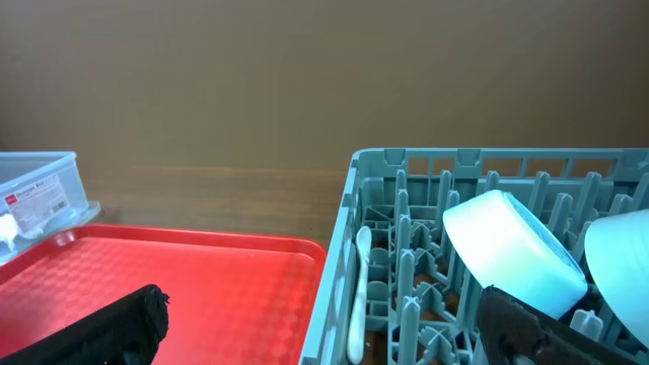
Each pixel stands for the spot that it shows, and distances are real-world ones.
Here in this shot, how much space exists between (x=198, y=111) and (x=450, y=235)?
0.572 metres

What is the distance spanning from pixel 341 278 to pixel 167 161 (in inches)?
24.10

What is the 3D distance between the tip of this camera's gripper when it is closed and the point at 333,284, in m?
0.140

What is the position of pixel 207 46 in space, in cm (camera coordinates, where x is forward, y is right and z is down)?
(61.1, -21.3, -25.3)

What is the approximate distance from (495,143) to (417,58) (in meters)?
0.204

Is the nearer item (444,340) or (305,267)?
(444,340)

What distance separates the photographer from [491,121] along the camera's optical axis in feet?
1.844

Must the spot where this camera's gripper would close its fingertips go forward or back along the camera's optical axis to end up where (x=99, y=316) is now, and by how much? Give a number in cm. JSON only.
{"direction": "back", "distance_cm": 2.4}

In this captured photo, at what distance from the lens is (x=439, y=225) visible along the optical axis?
422 millimetres

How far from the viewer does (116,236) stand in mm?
483

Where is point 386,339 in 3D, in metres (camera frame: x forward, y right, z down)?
(0.302, 0.060, 0.146)

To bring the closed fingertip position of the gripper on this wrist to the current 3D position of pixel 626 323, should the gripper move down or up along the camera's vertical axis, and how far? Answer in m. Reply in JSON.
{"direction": "down", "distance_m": 0.060}

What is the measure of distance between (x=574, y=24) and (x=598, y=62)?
0.231 ft

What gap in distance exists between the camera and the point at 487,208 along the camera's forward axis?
0.269 meters

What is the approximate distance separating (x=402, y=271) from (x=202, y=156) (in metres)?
0.568

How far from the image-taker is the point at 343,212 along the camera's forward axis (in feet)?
1.020

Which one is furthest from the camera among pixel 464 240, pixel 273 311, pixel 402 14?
pixel 402 14

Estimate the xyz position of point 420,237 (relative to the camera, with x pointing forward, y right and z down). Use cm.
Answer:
(39.5, 11.9, 6.8)

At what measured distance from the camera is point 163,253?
1.440 ft

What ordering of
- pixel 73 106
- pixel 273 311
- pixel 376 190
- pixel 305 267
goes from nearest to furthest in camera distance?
1. pixel 273 311
2. pixel 305 267
3. pixel 376 190
4. pixel 73 106

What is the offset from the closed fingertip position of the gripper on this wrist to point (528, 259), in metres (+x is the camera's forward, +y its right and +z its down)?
(0.134, 0.146, 0.020)

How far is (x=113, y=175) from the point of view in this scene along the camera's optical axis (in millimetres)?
714

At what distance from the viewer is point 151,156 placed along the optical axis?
2.444 ft

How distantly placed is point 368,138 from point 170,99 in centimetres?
41.2

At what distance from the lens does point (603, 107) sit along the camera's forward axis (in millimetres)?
519

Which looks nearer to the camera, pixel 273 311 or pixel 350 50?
pixel 273 311

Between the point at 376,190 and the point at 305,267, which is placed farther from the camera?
the point at 376,190
